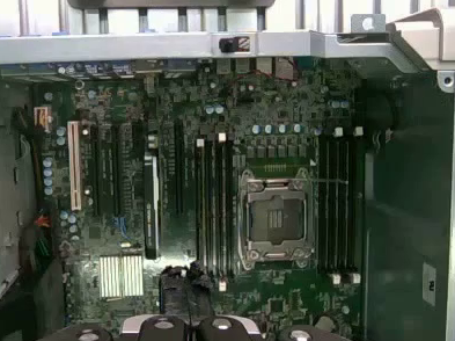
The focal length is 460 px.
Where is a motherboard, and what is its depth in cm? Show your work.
Location: (218, 167)
Opposite edges: (42, 197), (360, 197)
Span in the image = 360 − 42 = 318 px
Actual span ≈ 20.4 cm
Depth = focal length × actual span / span in the image = 460 × 20.4 / 318 = 29.5 cm
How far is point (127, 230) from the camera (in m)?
0.295
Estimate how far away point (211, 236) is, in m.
0.294
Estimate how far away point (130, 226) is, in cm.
29.5
